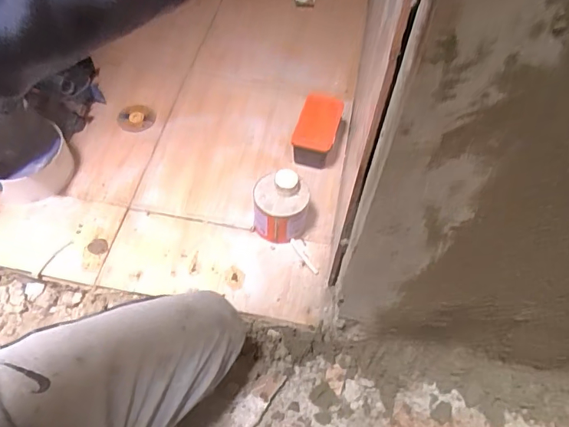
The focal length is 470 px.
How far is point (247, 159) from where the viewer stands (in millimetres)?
1027

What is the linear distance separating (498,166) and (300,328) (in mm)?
475

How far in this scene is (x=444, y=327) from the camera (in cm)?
68.3

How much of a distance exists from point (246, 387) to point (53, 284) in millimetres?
416

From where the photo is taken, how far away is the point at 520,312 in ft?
1.988

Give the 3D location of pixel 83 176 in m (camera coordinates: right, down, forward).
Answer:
(-0.431, -0.078, 0.988)

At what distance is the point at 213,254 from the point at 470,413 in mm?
501

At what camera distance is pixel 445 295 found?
599mm

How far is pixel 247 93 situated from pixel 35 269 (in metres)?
0.630

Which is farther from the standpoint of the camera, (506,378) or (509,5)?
(506,378)

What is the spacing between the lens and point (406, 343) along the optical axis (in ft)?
2.454

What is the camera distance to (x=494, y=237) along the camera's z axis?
19.05 inches

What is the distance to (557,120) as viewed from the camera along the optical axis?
35.8 centimetres

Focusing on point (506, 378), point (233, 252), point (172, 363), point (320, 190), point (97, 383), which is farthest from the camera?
point (320, 190)

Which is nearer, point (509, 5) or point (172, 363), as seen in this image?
point (509, 5)

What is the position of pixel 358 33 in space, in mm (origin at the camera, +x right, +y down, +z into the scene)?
(206, -507, 1382)

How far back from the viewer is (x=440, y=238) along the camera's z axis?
501 millimetres

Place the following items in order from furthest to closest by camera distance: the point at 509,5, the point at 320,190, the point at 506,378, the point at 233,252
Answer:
the point at 320,190, the point at 233,252, the point at 506,378, the point at 509,5

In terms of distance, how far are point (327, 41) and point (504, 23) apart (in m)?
1.185

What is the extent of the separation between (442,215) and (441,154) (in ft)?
0.287

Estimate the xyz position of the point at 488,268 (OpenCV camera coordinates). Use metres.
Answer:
(0.227, 0.063, 0.535)

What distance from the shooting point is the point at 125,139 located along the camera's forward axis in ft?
3.405

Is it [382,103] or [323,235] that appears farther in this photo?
[323,235]
